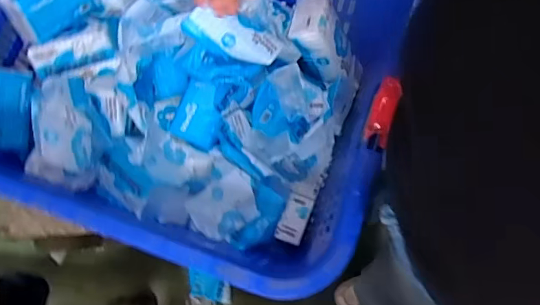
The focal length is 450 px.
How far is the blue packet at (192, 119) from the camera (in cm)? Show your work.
Opposite edges: (213, 84), (190, 144)
Actual span ≈ 10.9 cm
Span in the image = √((213 − 190)² + (144 − 84)²) = 64 px
Distance from the camera = focal length × actual span ÷ span in the image = 450 × 10.9 ÷ 64 = 76.6 cm
